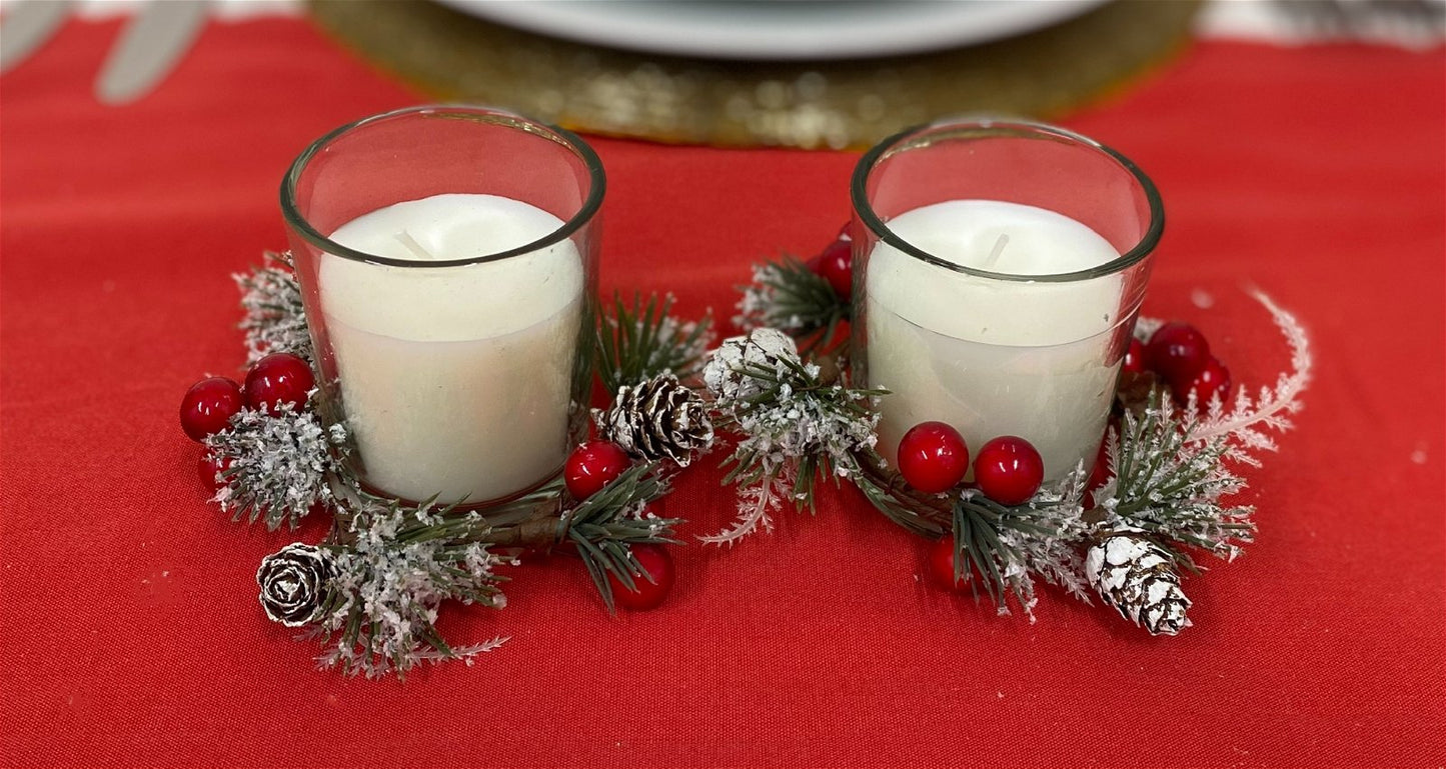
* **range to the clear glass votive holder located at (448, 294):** 0.303 m
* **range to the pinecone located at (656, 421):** 0.328 m
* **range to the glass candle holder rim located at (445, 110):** 0.339 m
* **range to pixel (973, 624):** 0.320 m
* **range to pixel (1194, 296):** 0.412 m
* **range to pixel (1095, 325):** 0.316 m
